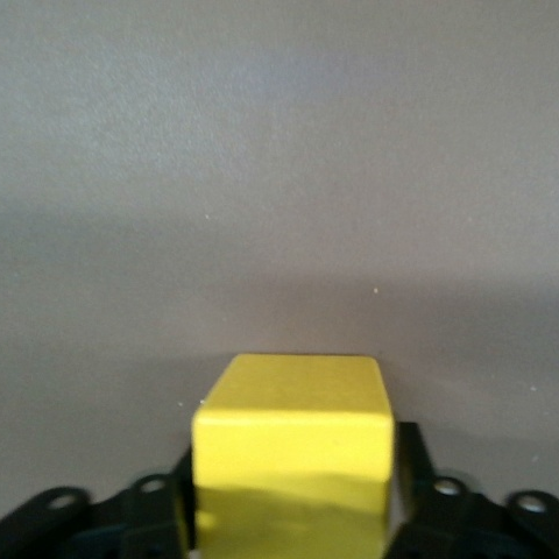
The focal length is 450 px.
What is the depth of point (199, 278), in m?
0.156
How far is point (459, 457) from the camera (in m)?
0.166
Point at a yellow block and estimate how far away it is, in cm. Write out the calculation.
Location: (292, 430)
Edges: (193, 456), (391, 456)
Apparent size = 391 − 193 = 198 px
True size ≈ 5.0 cm
Depth = focal length × true size / apparent size = 450 × 5.0 / 198 = 11.4 cm
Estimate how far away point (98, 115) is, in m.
0.148
